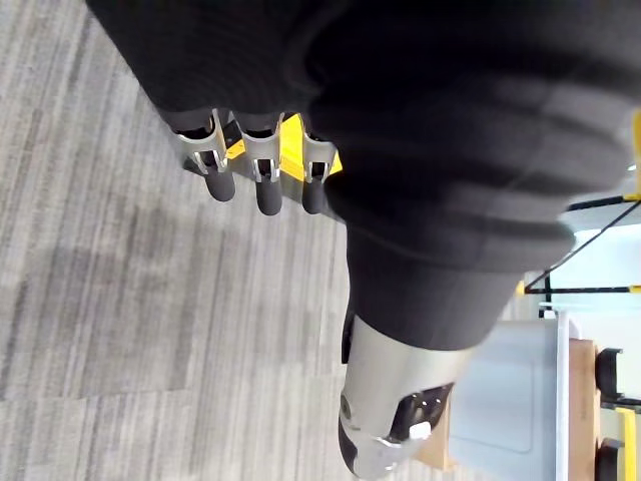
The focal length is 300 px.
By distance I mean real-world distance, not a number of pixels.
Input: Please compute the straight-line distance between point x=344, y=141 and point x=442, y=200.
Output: ~0.027 m
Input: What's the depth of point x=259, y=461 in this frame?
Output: ~0.723 m
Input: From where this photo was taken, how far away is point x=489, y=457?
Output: ~0.994 m
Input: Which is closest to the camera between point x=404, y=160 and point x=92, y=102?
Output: point x=404, y=160
